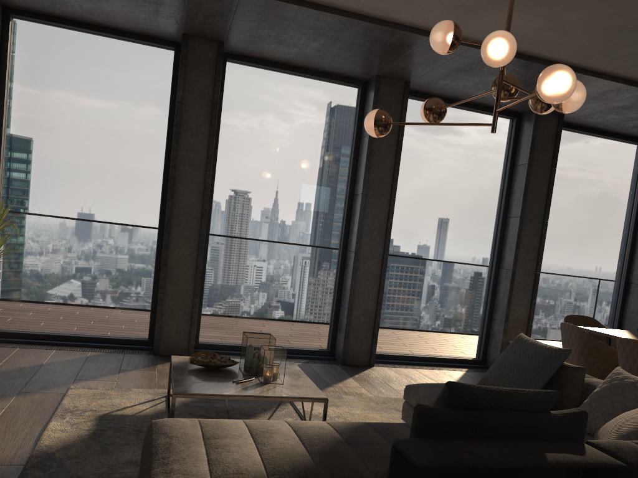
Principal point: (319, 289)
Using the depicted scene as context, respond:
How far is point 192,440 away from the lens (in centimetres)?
232

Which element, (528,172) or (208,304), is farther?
(528,172)

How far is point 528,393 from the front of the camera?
2.24 m

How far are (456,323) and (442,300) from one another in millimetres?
342

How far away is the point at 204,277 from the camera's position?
18.3 ft

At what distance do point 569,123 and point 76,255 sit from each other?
5709 millimetres

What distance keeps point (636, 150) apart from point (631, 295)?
1820 millimetres

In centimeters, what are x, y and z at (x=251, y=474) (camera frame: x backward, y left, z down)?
(-207, 25, 70)

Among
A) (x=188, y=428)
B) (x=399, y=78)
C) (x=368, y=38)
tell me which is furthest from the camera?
(x=399, y=78)

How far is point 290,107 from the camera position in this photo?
18.6 feet

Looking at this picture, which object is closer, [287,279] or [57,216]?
[57,216]

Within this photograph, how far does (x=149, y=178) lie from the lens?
5.37 m

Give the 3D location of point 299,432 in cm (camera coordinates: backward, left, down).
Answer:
(-255, 9, 67)

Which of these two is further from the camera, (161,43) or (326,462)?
(161,43)

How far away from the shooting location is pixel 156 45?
525 centimetres

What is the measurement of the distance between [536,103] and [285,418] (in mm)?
2709

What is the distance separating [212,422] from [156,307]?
10.4 feet

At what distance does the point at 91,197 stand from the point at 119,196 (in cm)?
26

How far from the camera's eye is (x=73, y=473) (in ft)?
8.71

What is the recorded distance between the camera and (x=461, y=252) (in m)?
6.39

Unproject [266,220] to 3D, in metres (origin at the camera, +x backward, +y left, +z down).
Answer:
(-5.73, 0.55, -0.72)

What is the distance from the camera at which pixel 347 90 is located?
19.1 feet

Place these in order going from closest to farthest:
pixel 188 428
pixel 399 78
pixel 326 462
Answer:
pixel 326 462, pixel 188 428, pixel 399 78
